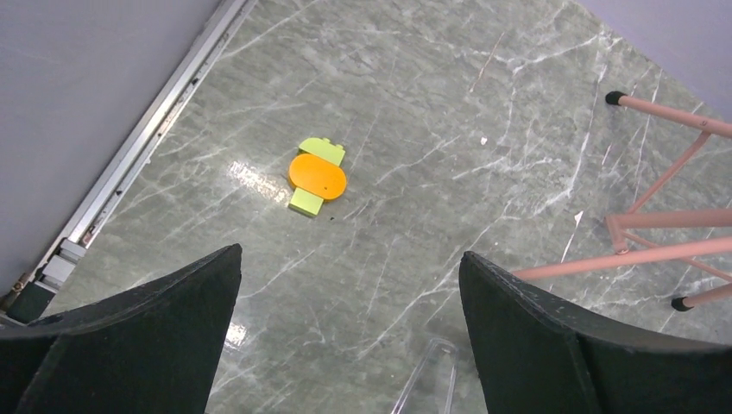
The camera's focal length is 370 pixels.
1. From the camera's viewpoint, is the point at 312,138 closer in than the point at 431,54? Format: JSON
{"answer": true}
2. How far off is the point at 708,193 from whoever took this picture (mm)? Format: JSON
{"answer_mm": 579}
3. Please give distance of the point at 312,138 from the point at 439,290. Answer in mm. Format: JSON
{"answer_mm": 238}
4. camera to the point at 545,363 distance pls
Answer in mm. Format: JSON
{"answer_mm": 77}
5. Seen from the camera, which is farther off, the point at 55,82 or the point at 411,53? Format: JSON
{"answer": "point at 411,53"}
6. Please determine how far apart the point at 708,193 and the point at 55,82 are. Answer in mm. Format: JSON
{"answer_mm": 830}
